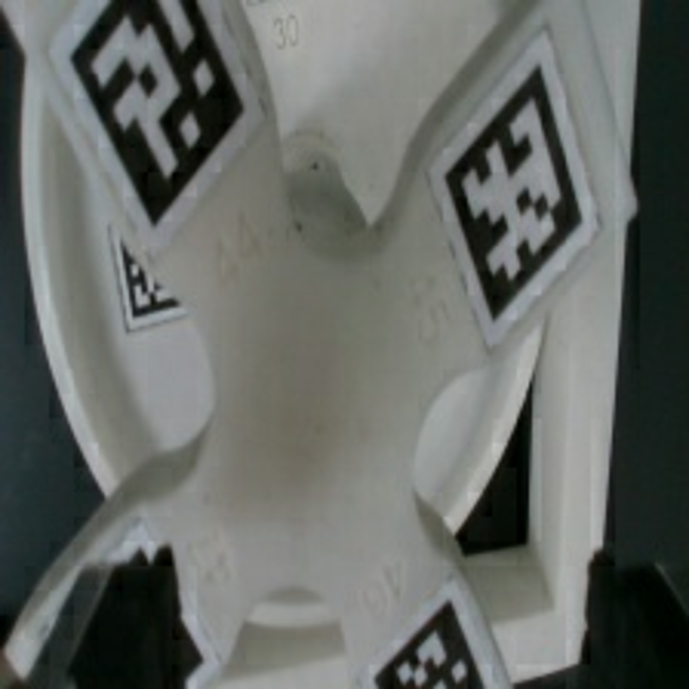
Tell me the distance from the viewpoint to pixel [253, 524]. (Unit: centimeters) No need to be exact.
About 10 centimeters from the camera.
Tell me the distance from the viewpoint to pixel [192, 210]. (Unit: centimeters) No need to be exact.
About 8 centimeters from the camera.
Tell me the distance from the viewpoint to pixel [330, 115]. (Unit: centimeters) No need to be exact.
About 19 centimeters from the camera.
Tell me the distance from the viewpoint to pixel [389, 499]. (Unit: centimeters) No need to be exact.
About 10 centimeters from the camera.
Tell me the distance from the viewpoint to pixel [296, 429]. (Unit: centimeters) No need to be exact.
About 10 centimeters from the camera.
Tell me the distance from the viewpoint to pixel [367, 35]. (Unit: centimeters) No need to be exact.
About 19 centimeters from the camera.
